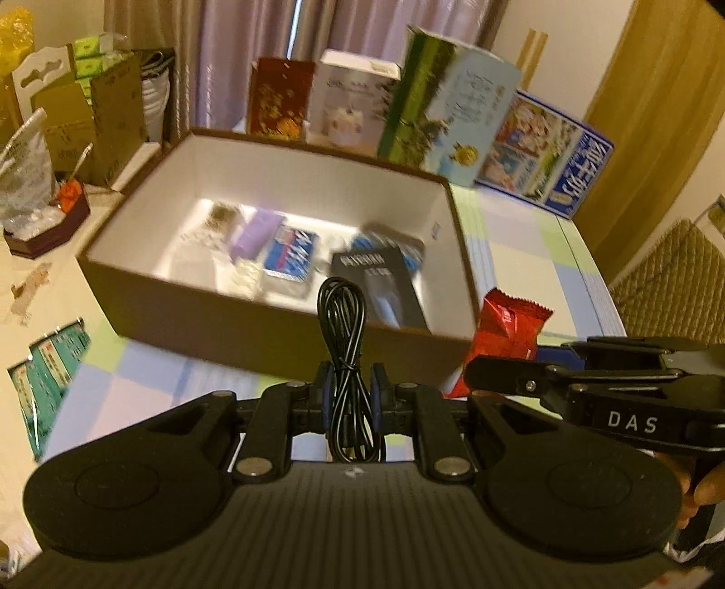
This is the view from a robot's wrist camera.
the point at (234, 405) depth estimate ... 0.09 m
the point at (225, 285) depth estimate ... 0.37 m
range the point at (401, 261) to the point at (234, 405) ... 0.29 m
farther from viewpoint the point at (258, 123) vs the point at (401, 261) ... the point at (258, 123)
